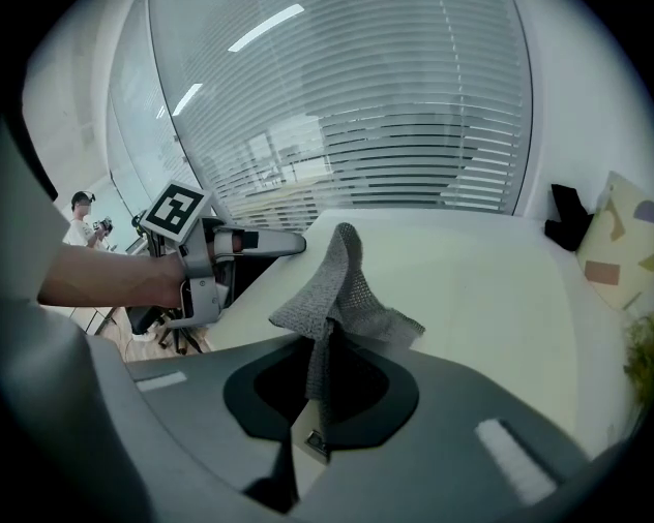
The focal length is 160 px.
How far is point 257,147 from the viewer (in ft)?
1.257

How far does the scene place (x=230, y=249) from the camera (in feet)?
0.514

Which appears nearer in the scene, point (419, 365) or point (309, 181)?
point (419, 365)

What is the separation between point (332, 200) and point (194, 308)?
16.30 inches

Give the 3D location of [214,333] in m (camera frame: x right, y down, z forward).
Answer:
(-0.114, 0.074, 0.132)

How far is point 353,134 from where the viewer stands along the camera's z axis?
0.294 metres

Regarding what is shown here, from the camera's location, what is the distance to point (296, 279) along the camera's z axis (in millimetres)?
172

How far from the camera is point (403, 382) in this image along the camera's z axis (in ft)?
0.159

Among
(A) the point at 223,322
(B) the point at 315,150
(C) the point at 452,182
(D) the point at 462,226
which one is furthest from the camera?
(B) the point at 315,150

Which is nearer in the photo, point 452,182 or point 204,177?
point 452,182

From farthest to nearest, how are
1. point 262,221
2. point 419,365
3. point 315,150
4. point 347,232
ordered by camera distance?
point 262,221, point 315,150, point 347,232, point 419,365

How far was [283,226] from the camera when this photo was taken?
1.971ft

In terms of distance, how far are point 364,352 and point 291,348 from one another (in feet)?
0.128

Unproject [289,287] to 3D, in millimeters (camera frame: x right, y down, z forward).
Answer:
(-40, 28, 164)

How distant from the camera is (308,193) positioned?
0.452 m

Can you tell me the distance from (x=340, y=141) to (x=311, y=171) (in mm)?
116

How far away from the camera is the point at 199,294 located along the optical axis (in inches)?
5.38

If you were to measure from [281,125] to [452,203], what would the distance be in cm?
48.0

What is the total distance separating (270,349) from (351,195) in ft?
1.367

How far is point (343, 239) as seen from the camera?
0.114 metres

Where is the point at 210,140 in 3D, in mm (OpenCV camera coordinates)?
(-419, -433, 393)

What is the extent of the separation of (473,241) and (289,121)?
0.464 metres

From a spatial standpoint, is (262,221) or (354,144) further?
(262,221)
